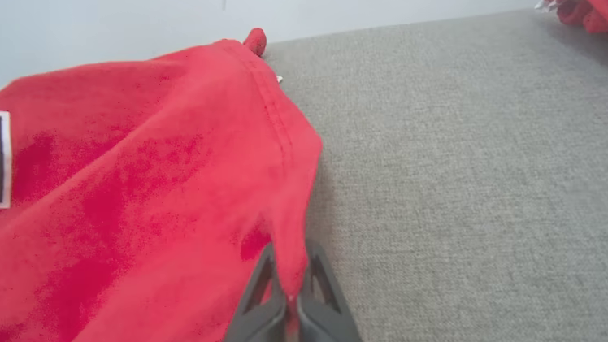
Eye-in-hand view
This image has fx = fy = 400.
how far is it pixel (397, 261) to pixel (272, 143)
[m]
0.080 m

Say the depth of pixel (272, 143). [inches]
7.4 in

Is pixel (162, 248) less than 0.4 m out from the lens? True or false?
true

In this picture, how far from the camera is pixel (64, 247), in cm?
14.9 cm

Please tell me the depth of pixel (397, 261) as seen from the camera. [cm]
14.5 cm

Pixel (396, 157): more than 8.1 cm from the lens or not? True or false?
true

